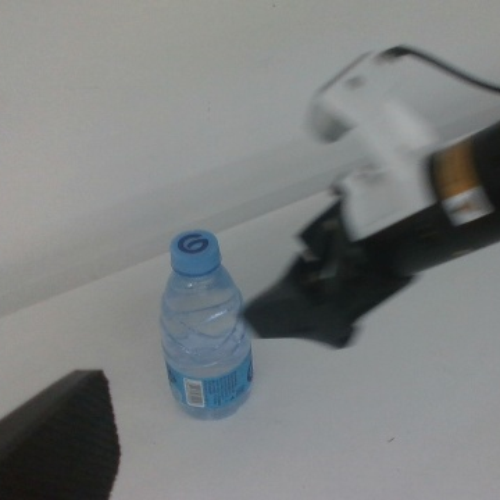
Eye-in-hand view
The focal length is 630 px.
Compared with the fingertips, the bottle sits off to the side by 9 cm to the left.
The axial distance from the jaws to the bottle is 29 cm.
